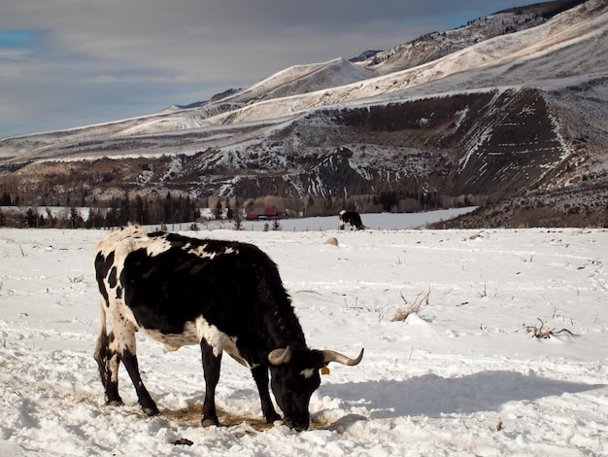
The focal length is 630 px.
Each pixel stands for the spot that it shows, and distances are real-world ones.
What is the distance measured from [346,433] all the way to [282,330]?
4.54 ft

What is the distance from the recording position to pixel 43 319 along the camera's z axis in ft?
42.9

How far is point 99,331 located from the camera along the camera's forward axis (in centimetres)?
911

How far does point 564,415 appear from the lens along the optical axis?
7.36m

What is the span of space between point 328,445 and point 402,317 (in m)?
6.52

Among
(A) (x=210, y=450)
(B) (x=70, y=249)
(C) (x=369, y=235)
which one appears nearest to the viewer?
(A) (x=210, y=450)

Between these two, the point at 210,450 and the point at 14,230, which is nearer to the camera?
the point at 210,450

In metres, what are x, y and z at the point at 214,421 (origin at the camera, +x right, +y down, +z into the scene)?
(-1.06, 2.28, 7.51)

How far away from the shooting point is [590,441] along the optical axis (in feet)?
21.5

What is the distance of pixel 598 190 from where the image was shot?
5488cm

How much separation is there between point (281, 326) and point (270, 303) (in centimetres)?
30

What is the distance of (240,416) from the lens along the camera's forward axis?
8141mm

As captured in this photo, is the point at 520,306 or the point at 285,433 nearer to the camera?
the point at 285,433

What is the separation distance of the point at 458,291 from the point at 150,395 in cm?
1073

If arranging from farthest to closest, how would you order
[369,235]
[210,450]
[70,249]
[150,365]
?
[369,235]
[70,249]
[150,365]
[210,450]

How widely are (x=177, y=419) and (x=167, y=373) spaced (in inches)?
67.7

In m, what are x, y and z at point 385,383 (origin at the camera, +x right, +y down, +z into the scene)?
(1.14, 2.17, 8.88)

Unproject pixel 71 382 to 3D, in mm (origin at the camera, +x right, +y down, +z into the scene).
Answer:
(-3259, 2157, 8875)

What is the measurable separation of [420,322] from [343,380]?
11.7 ft

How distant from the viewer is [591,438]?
6.62m

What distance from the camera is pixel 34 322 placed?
12695 mm

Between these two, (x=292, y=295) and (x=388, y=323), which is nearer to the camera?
(x=388, y=323)

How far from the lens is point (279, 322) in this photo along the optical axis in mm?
7602
